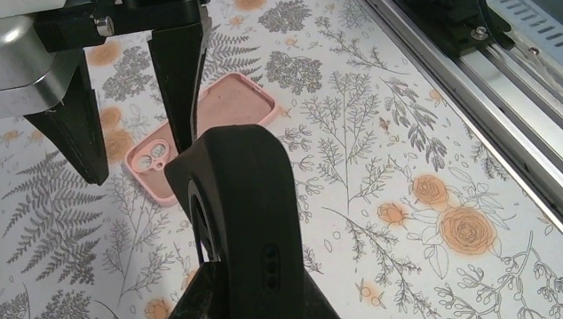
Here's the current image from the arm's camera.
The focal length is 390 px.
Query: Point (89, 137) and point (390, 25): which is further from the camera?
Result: point (390, 25)
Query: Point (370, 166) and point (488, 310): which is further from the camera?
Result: point (370, 166)
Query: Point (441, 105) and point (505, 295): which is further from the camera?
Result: point (441, 105)
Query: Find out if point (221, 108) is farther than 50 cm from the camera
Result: No
